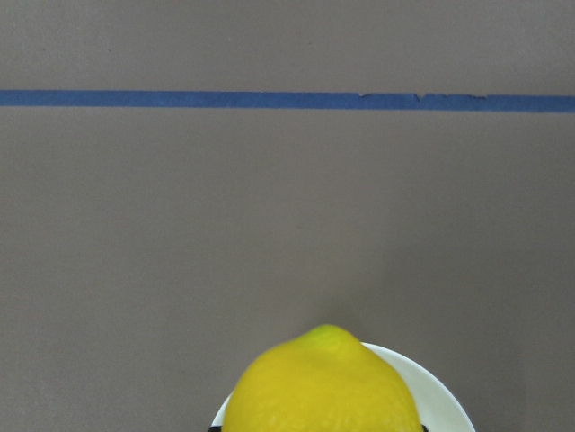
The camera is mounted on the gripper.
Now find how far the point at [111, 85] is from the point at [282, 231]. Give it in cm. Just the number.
13.2
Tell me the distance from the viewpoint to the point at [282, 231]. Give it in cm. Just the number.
23.1
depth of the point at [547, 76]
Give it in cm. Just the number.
23.0
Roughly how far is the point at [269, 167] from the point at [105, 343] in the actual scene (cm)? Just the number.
13.3
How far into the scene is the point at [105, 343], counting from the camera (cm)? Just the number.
23.1
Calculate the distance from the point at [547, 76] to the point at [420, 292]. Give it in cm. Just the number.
13.9
